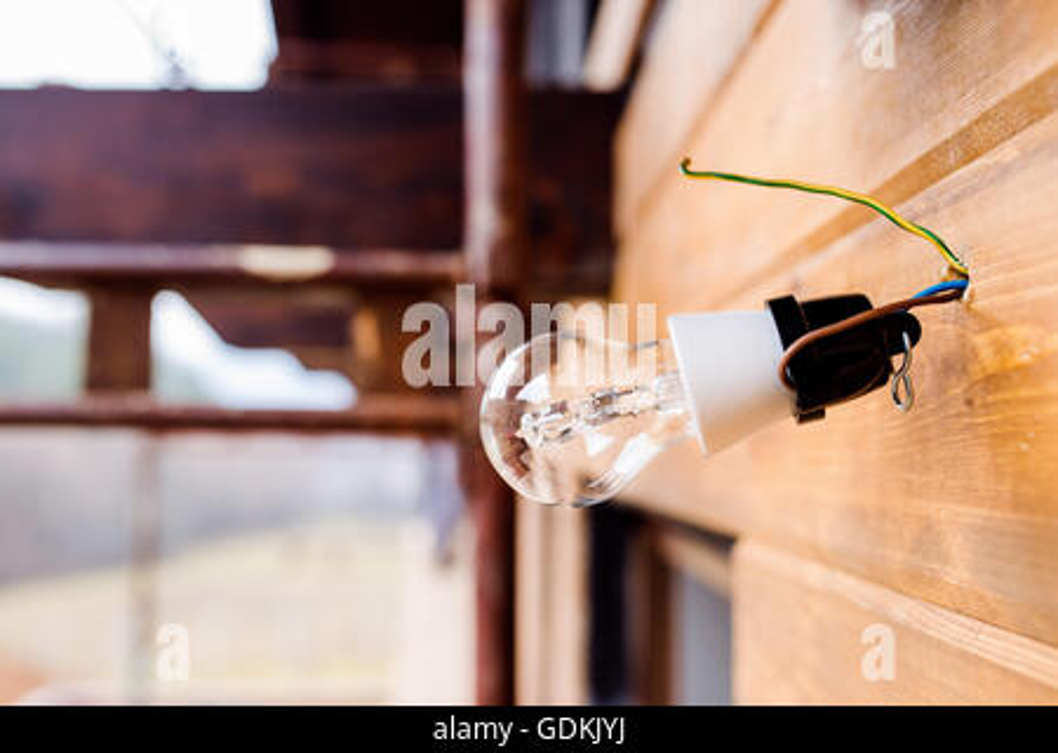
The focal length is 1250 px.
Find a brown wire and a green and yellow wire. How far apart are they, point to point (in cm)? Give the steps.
Brown wire: at (854, 323), depth ≈ 40.3 cm
Green and yellow wire: at (840, 194), depth ≈ 43.8 cm
Difference across the image ≈ 4.7 cm
Depth difference = 43.8 − 40.3 = 3.5 cm
Straight-line distance = √(difference across the image² + depth difference²) = √(4.7² + 3.5²) = 5.9 cm
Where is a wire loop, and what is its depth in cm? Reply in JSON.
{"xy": [904, 380], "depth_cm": 44.4}
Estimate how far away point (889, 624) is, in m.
0.493
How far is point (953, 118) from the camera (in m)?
0.441
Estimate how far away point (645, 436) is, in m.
0.521
